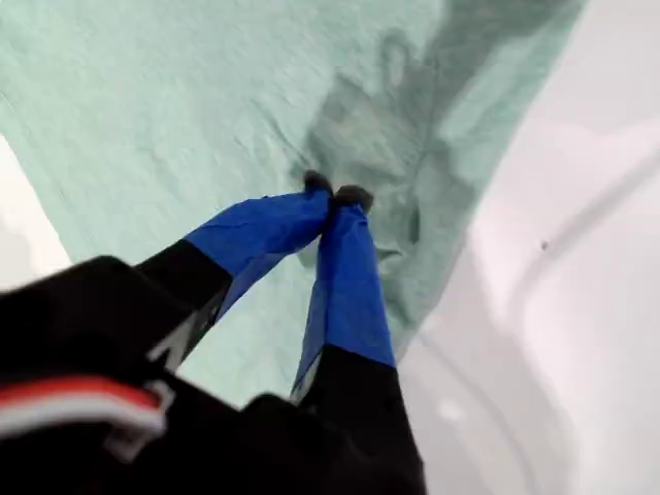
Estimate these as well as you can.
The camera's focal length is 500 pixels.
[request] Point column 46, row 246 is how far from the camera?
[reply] 16.2 inches
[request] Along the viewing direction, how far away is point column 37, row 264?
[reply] 16.7 inches
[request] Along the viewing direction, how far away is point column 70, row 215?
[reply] 15.1 inches
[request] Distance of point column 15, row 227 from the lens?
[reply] 16.6 inches
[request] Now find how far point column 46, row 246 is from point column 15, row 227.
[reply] 1.5 inches
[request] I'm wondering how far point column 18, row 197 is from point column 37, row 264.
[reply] 2.2 inches
